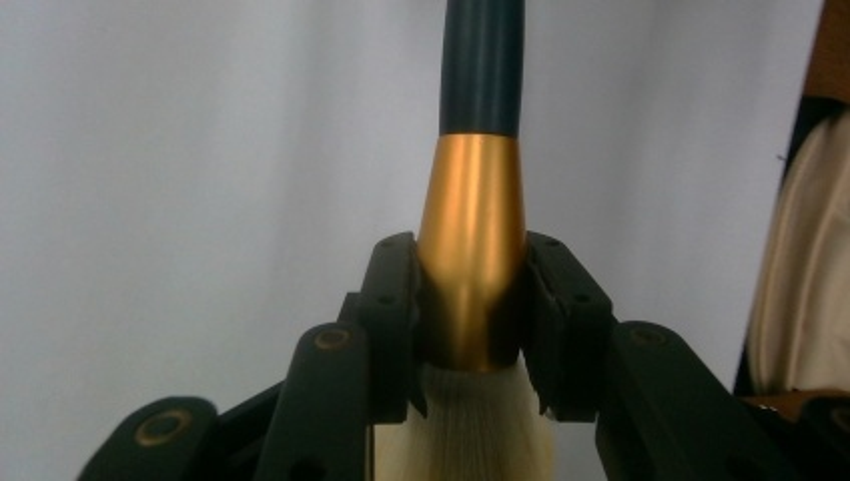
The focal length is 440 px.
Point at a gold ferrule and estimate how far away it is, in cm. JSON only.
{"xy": [470, 245], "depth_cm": 7.4}
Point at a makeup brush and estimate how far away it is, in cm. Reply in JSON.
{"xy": [482, 437], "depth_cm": 7.4}
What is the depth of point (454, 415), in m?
0.075
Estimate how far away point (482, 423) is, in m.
0.075
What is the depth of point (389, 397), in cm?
6.9
